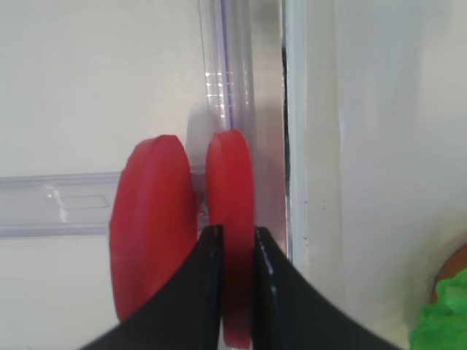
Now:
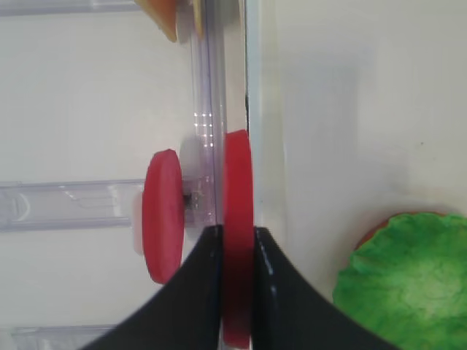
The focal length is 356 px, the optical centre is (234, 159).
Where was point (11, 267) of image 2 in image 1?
out of view
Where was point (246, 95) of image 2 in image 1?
[284, 48]
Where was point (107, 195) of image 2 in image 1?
[92, 193]
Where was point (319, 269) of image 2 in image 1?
[388, 294]
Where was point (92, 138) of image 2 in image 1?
[65, 115]
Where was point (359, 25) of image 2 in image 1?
out of view
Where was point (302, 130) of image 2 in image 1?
[370, 97]
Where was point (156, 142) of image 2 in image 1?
[153, 120]
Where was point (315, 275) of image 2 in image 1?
[381, 303]
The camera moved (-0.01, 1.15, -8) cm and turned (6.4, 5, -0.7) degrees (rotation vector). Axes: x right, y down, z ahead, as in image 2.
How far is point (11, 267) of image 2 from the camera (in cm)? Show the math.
Match in image 1: out of view, so can't triangulate
Estimated depth ≈ 27.1 cm
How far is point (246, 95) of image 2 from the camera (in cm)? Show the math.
Match in image 1: (284, 48)
Lens distortion: small
Corrected for the turn = (284, 48) rotated by (-6.4, -5, 0.7) degrees = (253, 91)
Shift in x = 253 - 246 = 7 px, too small to triangulate
Estimated depth ≈ 24.7 cm
